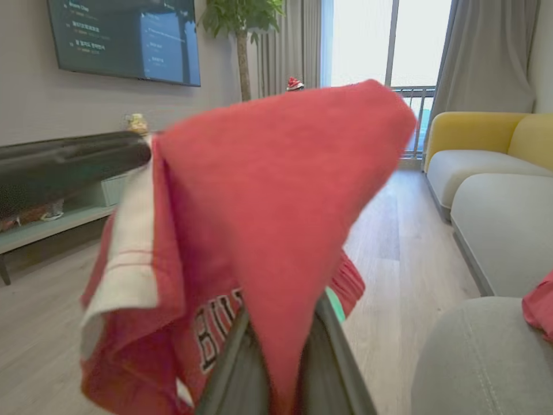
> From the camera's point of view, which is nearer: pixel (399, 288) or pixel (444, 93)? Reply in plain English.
Pixel (399, 288), it seems.
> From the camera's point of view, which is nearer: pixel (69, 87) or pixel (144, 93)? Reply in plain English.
Pixel (69, 87), it seems.
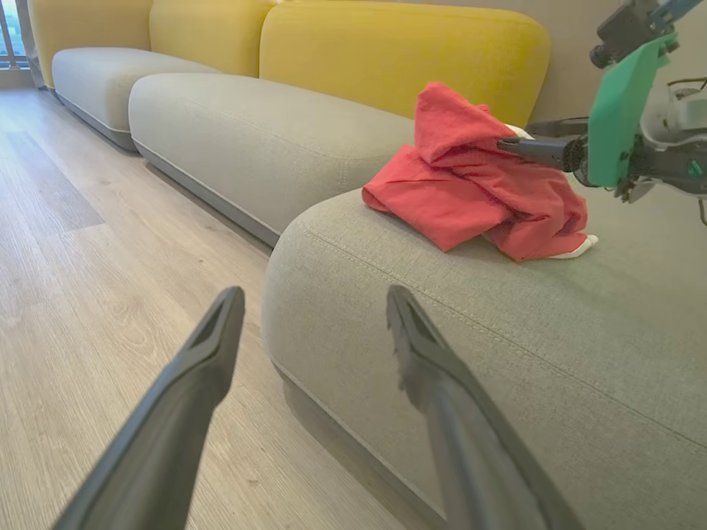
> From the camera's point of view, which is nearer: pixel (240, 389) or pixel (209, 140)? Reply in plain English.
Pixel (240, 389), it seems.
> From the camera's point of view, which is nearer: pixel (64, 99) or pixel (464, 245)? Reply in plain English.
Pixel (464, 245), it seems.
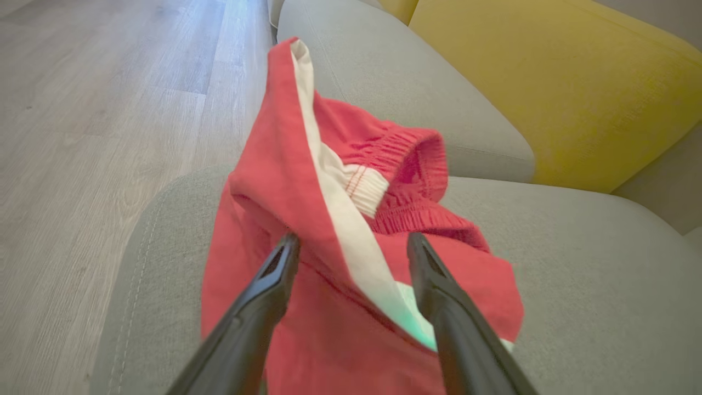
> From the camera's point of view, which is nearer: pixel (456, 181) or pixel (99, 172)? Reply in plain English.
Pixel (456, 181), it seems.
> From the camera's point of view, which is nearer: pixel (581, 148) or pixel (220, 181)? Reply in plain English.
Pixel (220, 181), it seems.
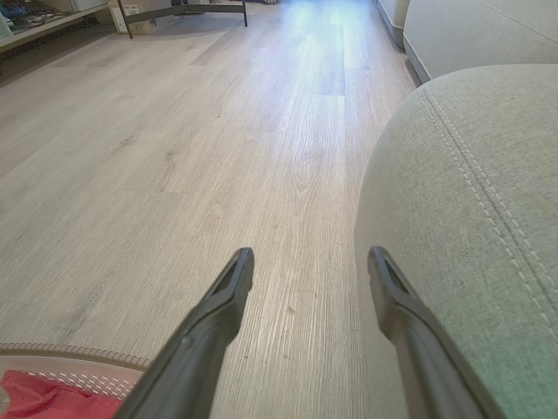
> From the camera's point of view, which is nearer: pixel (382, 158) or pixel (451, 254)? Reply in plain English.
Pixel (451, 254), it seems.
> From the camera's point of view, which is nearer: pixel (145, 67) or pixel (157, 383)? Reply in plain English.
Pixel (157, 383), it seems.
